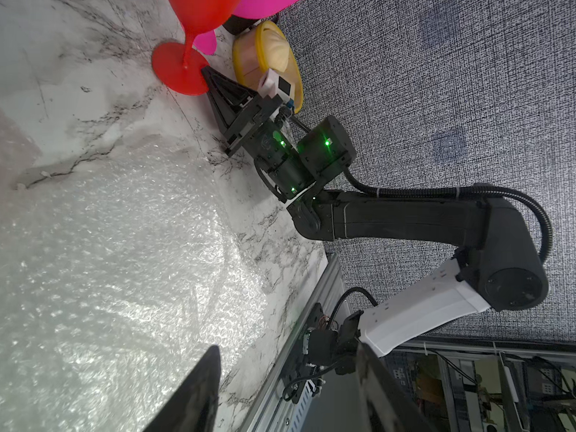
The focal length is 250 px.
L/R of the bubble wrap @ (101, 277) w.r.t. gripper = left
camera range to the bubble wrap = 21.7 cm
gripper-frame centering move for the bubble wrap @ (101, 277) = left by 16.1 cm, down by 5.5 cm
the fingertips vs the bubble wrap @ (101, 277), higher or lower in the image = lower
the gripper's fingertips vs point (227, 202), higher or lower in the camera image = lower
